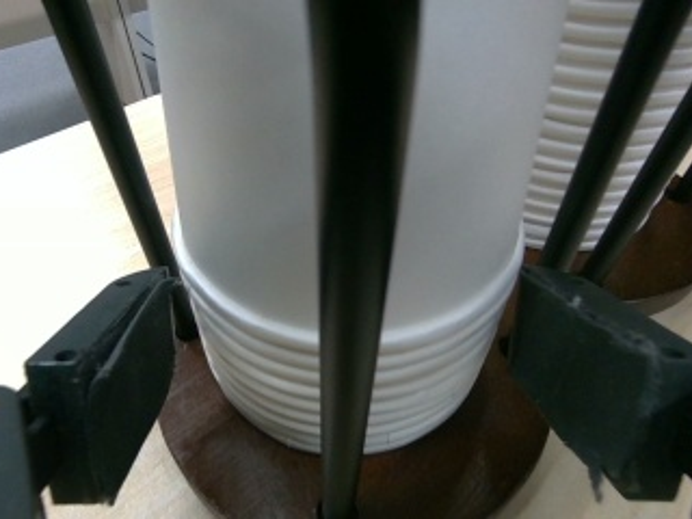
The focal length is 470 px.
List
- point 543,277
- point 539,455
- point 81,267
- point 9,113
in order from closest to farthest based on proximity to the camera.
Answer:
point 543,277 < point 539,455 < point 81,267 < point 9,113

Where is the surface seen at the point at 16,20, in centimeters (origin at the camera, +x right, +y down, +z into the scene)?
(-80.0, -58.1, 106.8)

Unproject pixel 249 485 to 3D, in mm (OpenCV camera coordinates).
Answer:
(-21, 48, 99)

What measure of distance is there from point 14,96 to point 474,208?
79.88 inches

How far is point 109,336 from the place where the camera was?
0.07 m

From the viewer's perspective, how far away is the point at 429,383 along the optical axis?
0.263 feet

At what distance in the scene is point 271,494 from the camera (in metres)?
0.10

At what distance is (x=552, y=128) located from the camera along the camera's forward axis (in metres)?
0.12

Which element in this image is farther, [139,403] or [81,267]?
[81,267]

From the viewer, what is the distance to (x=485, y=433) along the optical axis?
11.1cm

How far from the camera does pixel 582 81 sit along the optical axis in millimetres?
115

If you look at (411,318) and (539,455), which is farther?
(539,455)

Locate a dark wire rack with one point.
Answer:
(357, 271)

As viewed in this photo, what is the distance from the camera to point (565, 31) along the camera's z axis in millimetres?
108

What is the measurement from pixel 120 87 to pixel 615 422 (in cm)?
167.4

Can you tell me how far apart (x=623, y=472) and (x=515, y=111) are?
2.00 inches

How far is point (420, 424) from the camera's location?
4.02 inches
